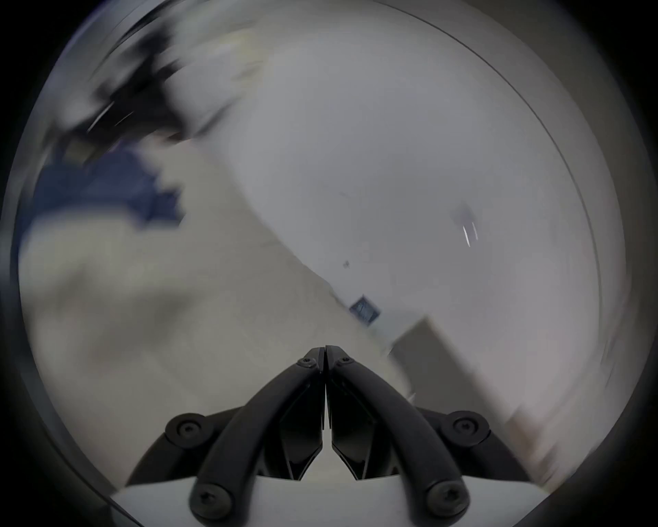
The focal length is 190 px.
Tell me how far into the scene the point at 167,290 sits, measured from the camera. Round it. The distance from the camera to the point at 167,290 is 12 in.
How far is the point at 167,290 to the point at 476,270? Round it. Measured point to point, the point at 167,290 and the point at 476,270 are 61 in apart.
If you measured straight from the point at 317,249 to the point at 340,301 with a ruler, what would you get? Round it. Taking depth into account, the point at 317,249 and the point at 340,301 are 14 in apart.
